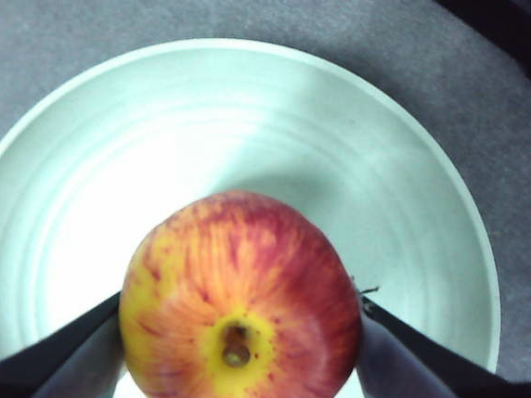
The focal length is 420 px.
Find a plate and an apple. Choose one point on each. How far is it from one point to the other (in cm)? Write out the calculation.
Plate: pixel (169, 124), depth ~ 16.3 cm
Apple: pixel (239, 310), depth ~ 9.8 cm
Gap across the image ~ 6.5 cm
Depth gap = 16.3 - 9.8 = 6.5 cm
Total distance = sqrt(gap across the image**2 + depth gap**2) = sqrt(6.5**2 + 6.5**2) = 9.2 cm
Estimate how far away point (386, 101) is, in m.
0.15
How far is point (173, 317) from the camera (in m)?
0.10
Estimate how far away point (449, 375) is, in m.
0.09
